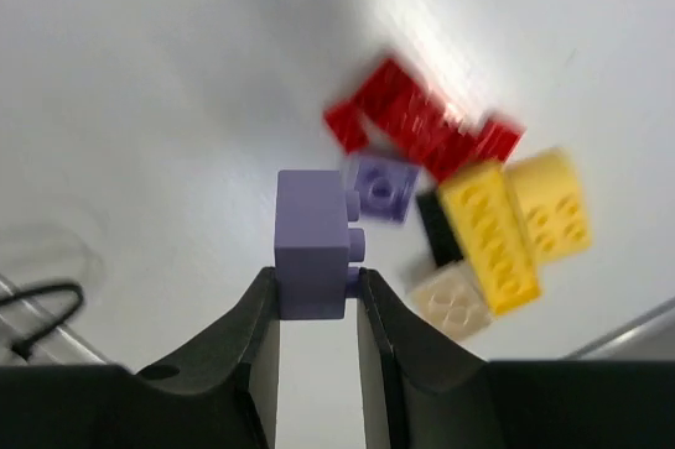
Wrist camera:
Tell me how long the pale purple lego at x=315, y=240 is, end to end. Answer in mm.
roughly 44 mm
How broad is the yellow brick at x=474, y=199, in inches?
roughly 1.3 in
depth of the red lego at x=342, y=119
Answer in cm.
roughly 23.8 cm
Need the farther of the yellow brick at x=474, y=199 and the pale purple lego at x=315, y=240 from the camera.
the yellow brick
